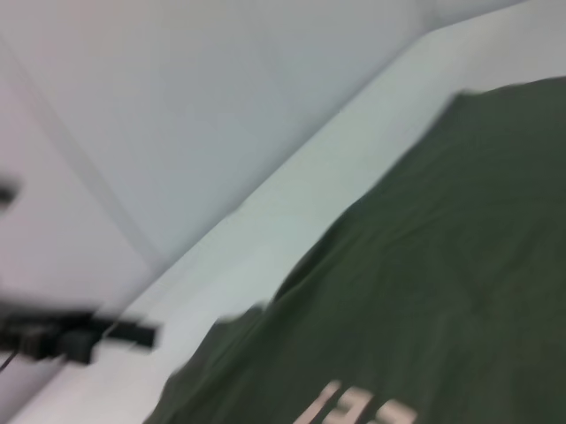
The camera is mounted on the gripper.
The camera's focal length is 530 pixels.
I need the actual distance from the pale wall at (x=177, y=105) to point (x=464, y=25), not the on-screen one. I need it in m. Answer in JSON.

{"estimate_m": 0.600}

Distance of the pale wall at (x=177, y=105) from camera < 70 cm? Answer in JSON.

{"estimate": false}

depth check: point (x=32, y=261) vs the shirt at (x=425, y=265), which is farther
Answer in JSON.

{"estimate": "point (x=32, y=261)"}

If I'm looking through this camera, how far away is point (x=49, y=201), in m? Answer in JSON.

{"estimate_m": 0.806}

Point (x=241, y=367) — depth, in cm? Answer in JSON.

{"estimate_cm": 52.4}

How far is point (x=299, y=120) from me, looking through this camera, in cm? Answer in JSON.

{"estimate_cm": 103.4}

